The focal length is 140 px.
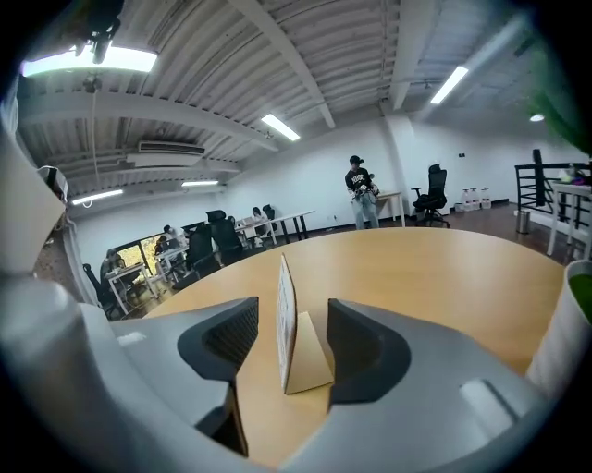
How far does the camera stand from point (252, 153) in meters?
4.253

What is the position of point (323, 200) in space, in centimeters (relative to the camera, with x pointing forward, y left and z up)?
(382.2, -76.6, 92.6)

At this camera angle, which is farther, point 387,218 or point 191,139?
point 387,218

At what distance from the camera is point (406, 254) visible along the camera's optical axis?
322 millimetres

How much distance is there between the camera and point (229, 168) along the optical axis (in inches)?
166.91

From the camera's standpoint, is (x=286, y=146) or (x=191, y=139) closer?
(x=191, y=139)

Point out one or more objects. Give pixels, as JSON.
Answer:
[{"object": "flat white card stand", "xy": [298, 356]}]

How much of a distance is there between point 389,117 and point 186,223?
7092mm

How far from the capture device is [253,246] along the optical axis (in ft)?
7.279

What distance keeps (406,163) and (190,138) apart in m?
4.905

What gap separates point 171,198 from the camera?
396.2 centimetres

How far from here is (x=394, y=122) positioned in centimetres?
236.3

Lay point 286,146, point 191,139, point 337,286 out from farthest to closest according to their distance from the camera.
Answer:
point 286,146
point 191,139
point 337,286

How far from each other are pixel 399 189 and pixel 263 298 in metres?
3.912

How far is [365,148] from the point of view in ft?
9.792

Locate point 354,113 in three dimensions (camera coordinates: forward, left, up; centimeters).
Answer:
(277.7, -150.9, 308.5)

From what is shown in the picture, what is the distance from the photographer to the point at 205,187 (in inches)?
181.15

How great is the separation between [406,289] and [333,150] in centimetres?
394.6
